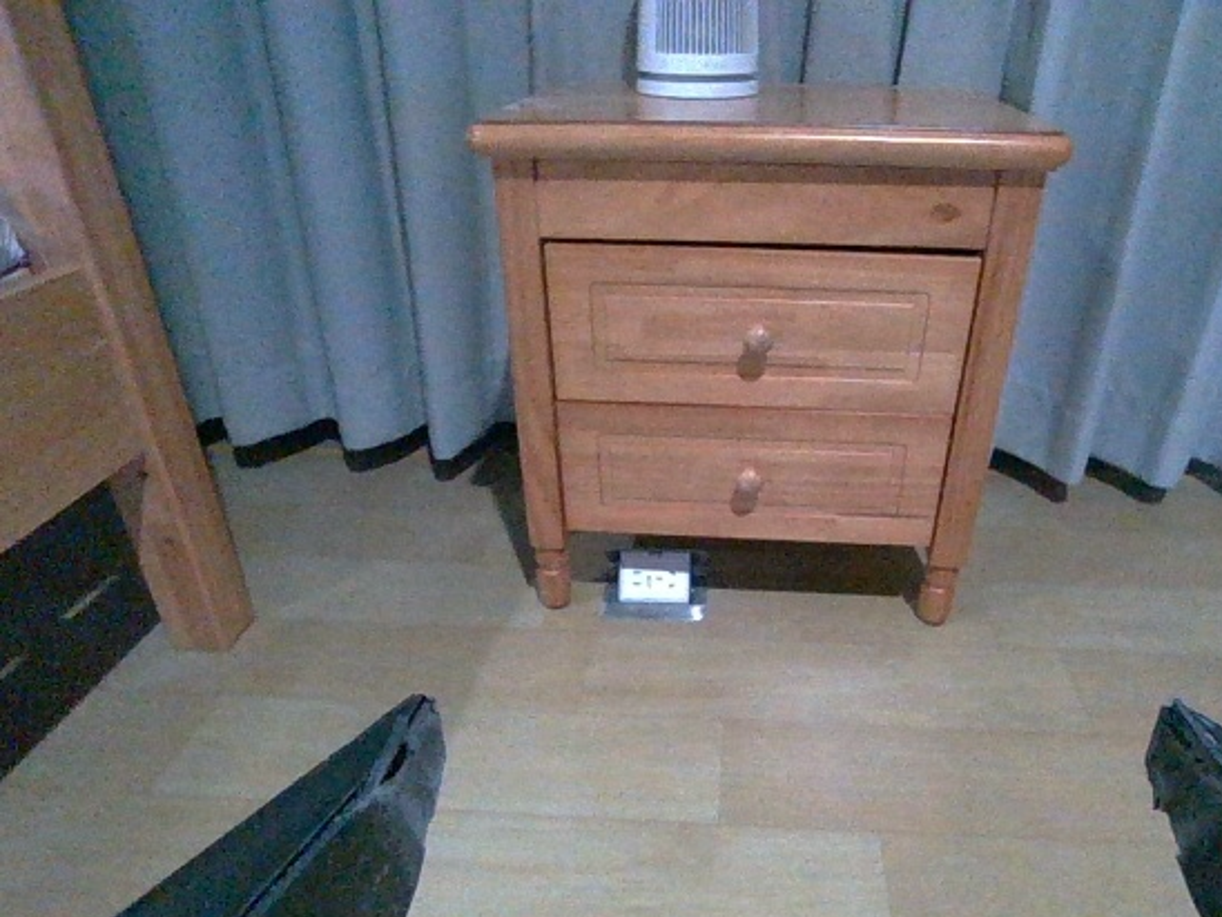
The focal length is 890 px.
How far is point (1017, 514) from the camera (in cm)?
121.3
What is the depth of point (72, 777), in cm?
77.4
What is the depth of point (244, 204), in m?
1.001
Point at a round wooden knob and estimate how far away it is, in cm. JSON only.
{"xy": [745, 489], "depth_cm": 85.4}
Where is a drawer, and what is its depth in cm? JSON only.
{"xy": [681, 324], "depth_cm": 79.9}
